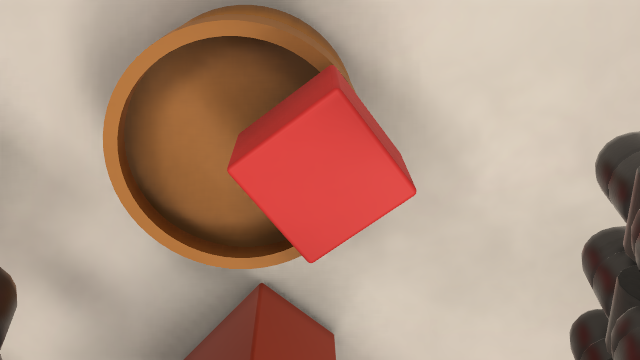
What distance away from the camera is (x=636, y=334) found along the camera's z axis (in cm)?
9.9

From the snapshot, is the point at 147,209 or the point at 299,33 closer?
the point at 299,33

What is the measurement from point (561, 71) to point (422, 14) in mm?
80

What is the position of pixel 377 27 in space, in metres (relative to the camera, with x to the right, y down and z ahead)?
(0.029, -0.076, 0.284)

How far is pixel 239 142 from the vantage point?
0.221m

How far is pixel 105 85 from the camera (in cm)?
29.2

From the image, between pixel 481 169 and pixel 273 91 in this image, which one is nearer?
pixel 273 91

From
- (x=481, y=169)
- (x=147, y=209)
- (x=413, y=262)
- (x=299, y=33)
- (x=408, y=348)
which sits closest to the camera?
(x=299, y=33)

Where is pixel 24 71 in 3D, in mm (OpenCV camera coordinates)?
(-149, -55, 288)

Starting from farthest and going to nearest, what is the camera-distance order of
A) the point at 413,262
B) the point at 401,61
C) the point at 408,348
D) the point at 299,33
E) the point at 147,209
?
the point at 408,348 → the point at 413,262 → the point at 401,61 → the point at 147,209 → the point at 299,33

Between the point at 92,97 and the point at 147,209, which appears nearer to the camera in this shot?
the point at 147,209

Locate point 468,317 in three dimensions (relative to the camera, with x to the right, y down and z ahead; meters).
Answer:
(0.092, 0.086, 0.355)

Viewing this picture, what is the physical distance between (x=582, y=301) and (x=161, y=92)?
0.911ft

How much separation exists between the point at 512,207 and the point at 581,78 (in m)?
0.079

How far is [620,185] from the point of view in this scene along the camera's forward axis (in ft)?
0.363

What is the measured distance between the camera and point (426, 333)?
0.359m

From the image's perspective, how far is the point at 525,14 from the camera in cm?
28.3

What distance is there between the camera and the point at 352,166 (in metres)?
0.201

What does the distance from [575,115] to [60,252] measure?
29.7 centimetres

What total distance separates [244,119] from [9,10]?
13.1 cm

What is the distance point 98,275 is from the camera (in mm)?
336

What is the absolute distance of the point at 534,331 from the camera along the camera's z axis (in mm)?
360

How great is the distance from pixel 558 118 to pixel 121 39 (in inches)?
9.06
